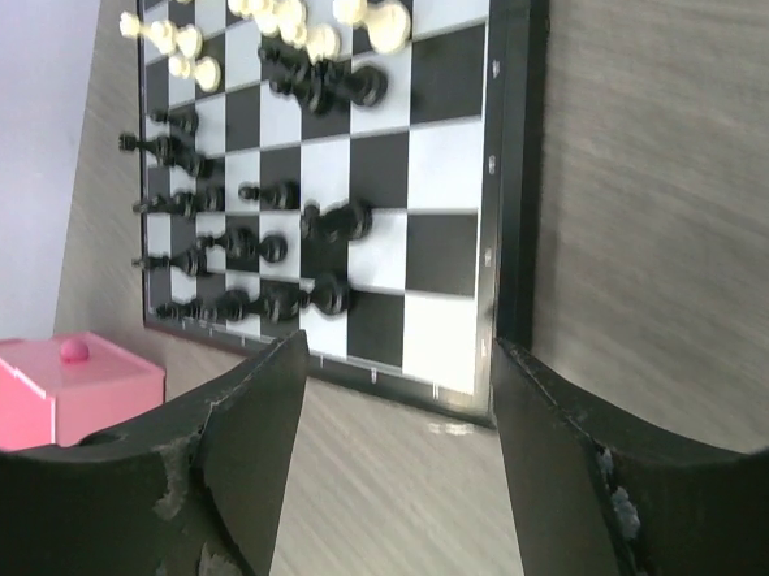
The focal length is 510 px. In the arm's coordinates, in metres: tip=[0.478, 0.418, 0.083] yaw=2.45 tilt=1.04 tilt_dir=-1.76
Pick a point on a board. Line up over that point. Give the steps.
Board: at (444, 157)
Going straight down, the gripper lands at: (471, 336)
Gap right in the image ≈ -0.010 m
Gap up in the image ≈ 0.064 m
Image right, in the arm's axes = (cos(yaw), sin(yaw)) = (cos(2.45), sin(2.45)) = (-0.770, 0.638)
Image up, in the arm's axes = (-sin(yaw), cos(yaw)) = (-0.638, -0.770)
Move = gap right × image right + gap up × image up = -0.010 × (-0.770, 0.638) + 0.064 × (-0.638, -0.770) = (-0.033, -0.056) m
Target = tip + move = (0.478, 0.418) + (-0.033, -0.056) = (0.445, 0.362) m
Length of the move = √((-0.033)² + (-0.056)²) = 0.065 m
Already lined up (within 0.02 m)? 0.065 ≥ 0.02, so no
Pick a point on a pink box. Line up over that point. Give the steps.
Pink box: at (61, 405)
Going straight down, the gripper lands at: (471, 336)
Gap right in the image ≈ -0.266 m
Gap up in the image ≈ -0.059 m
Image right, in the arm's axes = (cos(yaw), sin(yaw)) = (cos(2.45), sin(2.45)) = (-0.770, 0.638)
Image up, in the arm's axes = (-sin(yaw), cos(yaw)) = (-0.638, -0.770)
Move = gap right × image right + gap up × image up = -0.266 × (-0.770, 0.638) + (-0.059) × (-0.638, -0.770) = (0.242, -0.124) m
Target = tip + move = (0.478, 0.418) + (0.242, -0.124) = (0.720, 0.294) m
Length of the move = √(0.242² + (-0.124)²) = 0.272 m
Already lined up (within 0.02 m)? 0.272 ≥ 0.02, so no
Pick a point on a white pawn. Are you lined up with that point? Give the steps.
White pawn: at (385, 20)
Going straight down, the gripper lands at: (471, 336)
Gap right in the image ≈ -0.029 m
Gap up in the image ≈ 0.115 m
Image right, in the arm's axes = (cos(yaw), sin(yaw)) = (cos(2.45), sin(2.45)) = (-0.770, 0.638)
Image up, in the arm's axes = (-sin(yaw), cos(yaw)) = (-0.638, -0.770)
Move = gap right × image right + gap up × image up = -0.029 × (-0.770, 0.638) + 0.115 × (-0.638, -0.770) = (-0.051, -0.107) m
Target = tip + move = (0.478, 0.418) + (-0.051, -0.107) = (0.427, 0.311) m
Length of the move = √((-0.051)² + (-0.107)²) = 0.119 m
Lined up (within 0.02 m)? 0.119 ≥ 0.02, so no
